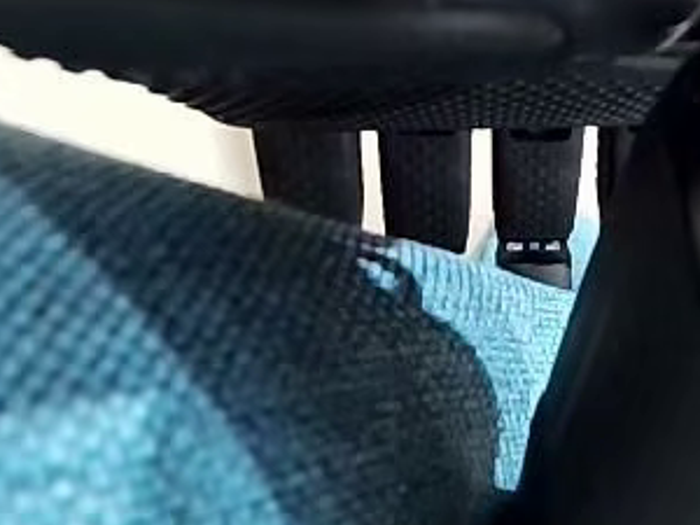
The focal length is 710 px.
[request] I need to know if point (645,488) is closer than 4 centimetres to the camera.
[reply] No.
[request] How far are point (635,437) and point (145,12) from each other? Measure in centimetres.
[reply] My estimate is 5.9 centimetres.
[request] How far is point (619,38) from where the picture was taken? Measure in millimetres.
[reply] About 60 millimetres.
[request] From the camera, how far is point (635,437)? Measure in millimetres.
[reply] 66 millimetres or so.
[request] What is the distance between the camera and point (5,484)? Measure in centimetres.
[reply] The depth is 6.6 centimetres.
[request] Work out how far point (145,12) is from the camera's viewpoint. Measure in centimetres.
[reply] Looks like 6.6 centimetres.
